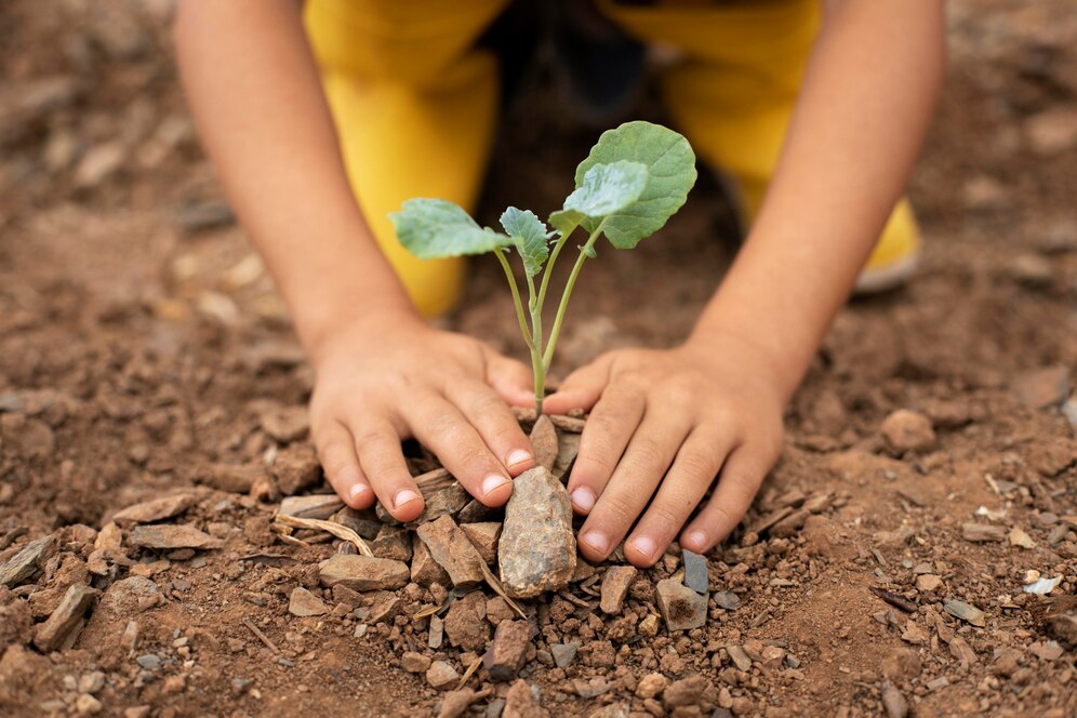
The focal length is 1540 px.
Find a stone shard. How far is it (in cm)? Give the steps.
Pixel: (536, 536)
Endpoints: (533, 596), (541, 466)
Apparent size = √((541 − 533)² + (596 − 466)²) = 130 px
Physical size ≈ 6.3 cm
Depth = focal length × physical size ÷ apparent size = 1540 × 6.3 ÷ 130 = 74.6 cm
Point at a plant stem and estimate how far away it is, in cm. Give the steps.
Pixel: (566, 298)
Endpoints: (543, 374), (603, 220)
Apparent size = √((603 − 543)² + (374 − 220)²) = 165 px
Physical size ≈ 8.3 cm
Depth = focal length × physical size ÷ apparent size = 1540 × 8.3 ÷ 165 = 77.5 cm
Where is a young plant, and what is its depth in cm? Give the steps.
Pixel: (595, 207)
Endpoints: (422, 258), (694, 157)
Apparent size = √((694 − 422)² + (258 − 157)²) = 290 px
Physical size ≈ 13.6 cm
Depth = focal length × physical size ÷ apparent size = 1540 × 13.6 ÷ 290 = 72.2 cm
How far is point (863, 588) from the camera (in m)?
0.774
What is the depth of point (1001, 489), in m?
0.846
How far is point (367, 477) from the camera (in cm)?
80.9
